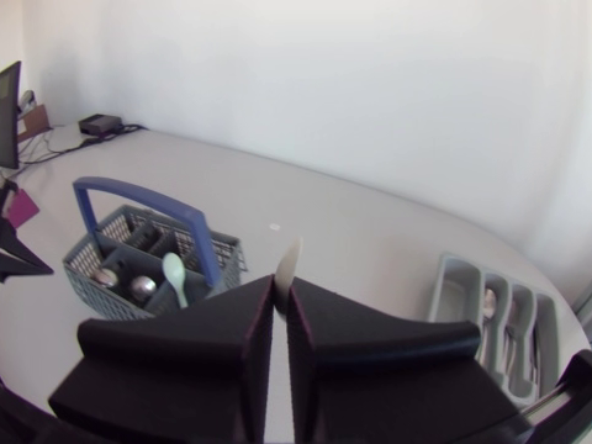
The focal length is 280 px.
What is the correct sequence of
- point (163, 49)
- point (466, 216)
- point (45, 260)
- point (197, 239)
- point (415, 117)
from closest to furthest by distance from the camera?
1. point (197, 239)
2. point (45, 260)
3. point (415, 117)
4. point (466, 216)
5. point (163, 49)

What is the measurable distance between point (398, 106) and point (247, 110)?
1.404ft

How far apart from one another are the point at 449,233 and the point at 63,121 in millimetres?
2202

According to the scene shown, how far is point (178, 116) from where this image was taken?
88.9 centimetres

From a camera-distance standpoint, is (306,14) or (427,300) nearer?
(427,300)

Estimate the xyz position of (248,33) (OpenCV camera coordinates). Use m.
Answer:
(-0.124, -0.506, 0.626)

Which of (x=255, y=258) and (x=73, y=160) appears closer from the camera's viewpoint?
(x=255, y=258)

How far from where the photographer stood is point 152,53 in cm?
77.7

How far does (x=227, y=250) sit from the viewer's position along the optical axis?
0.36 meters

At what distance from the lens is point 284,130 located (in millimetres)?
755

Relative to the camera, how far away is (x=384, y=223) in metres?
0.60

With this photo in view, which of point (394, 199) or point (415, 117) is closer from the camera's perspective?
point (415, 117)

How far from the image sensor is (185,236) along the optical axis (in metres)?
0.38

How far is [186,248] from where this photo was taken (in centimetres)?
38.6

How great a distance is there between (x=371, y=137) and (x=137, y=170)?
657 millimetres

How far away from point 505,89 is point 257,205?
0.64 meters

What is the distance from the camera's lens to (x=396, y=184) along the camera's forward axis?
2.295 ft

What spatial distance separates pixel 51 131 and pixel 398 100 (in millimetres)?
1640

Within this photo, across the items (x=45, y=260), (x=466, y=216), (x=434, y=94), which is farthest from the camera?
(x=466, y=216)

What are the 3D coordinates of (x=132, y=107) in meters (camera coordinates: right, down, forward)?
(-0.687, -0.476, 0.967)

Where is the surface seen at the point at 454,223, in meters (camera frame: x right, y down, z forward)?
(0.395, 0.009, 0.620)

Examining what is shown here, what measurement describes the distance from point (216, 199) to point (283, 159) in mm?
267

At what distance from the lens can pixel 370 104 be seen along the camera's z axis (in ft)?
2.02
